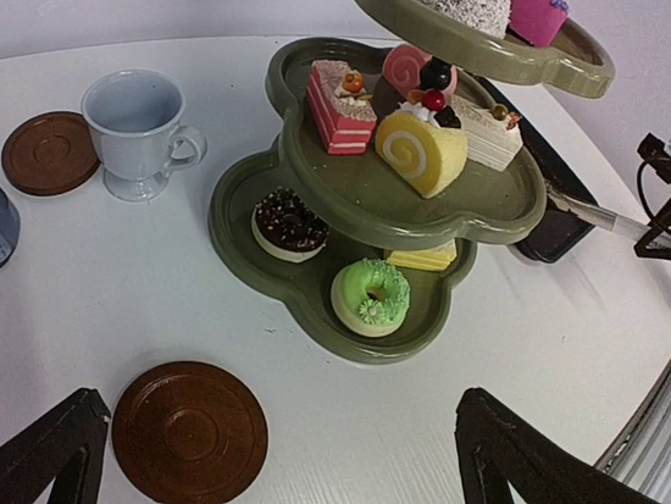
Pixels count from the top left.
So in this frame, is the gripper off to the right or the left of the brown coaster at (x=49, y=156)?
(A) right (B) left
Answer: A
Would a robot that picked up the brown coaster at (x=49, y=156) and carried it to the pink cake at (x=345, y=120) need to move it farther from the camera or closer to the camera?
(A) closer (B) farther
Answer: A
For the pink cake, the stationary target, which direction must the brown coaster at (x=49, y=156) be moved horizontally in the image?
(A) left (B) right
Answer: B
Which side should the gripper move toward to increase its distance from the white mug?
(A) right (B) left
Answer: A
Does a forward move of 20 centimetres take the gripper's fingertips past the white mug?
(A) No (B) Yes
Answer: A
